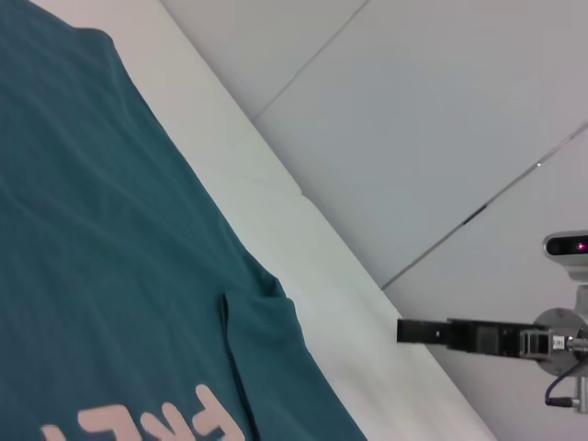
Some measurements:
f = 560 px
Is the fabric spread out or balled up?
It is spread out mostly flat, with a few creases.

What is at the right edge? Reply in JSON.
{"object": "robot arm with a black gripper"}

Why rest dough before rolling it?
To relax the gluten

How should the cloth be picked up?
Pinch a raised edge gently

I'm trying to figure out if the surface at (100, 367) or the shirt at (93, 276) is closer to the camera. Which?
surface at (100, 367)

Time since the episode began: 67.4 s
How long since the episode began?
It has been 67.4 seconds since the episode began.

